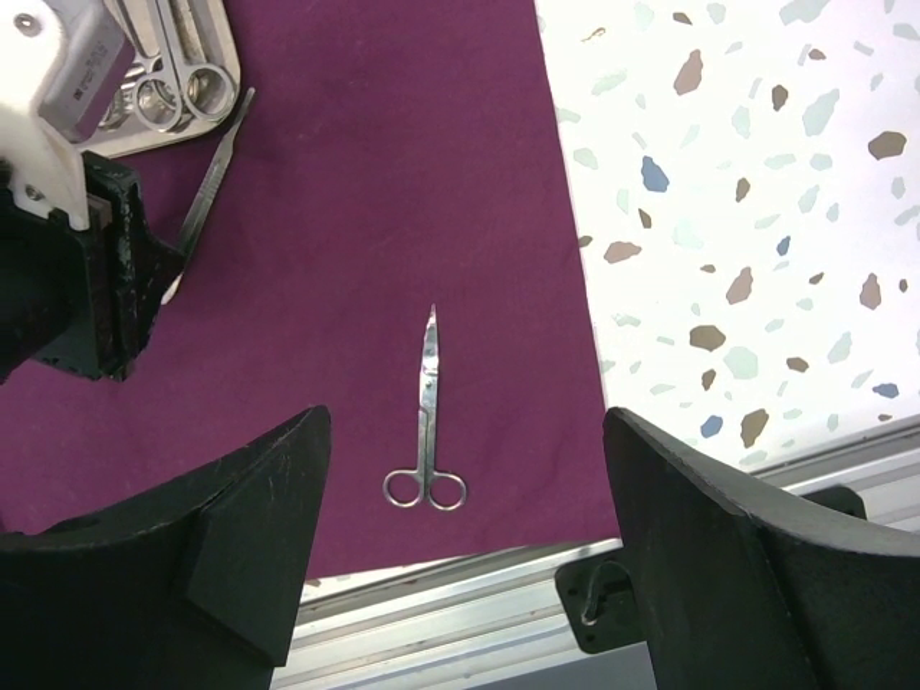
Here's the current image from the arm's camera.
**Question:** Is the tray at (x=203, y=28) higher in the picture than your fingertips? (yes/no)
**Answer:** Yes.

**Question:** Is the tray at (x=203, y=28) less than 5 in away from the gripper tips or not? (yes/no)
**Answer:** no

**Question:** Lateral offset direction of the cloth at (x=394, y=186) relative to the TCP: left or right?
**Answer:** That's left.

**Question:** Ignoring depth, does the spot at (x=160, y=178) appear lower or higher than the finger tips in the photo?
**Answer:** The spot at (x=160, y=178) is higher in the photo.

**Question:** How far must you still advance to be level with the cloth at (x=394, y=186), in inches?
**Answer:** 7.5 in ahead.

